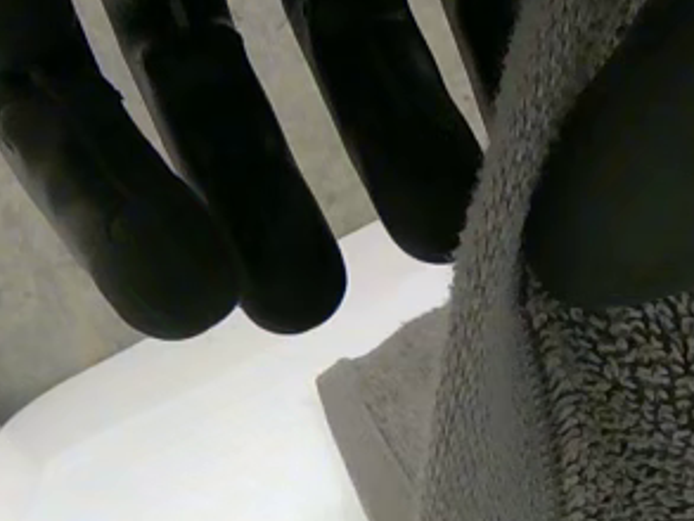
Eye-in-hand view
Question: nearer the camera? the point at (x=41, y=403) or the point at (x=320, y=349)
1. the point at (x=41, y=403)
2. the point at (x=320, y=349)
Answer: 2

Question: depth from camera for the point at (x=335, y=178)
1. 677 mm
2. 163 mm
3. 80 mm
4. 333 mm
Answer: 1

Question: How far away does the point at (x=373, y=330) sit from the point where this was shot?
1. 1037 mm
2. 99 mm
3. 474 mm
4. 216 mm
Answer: 3

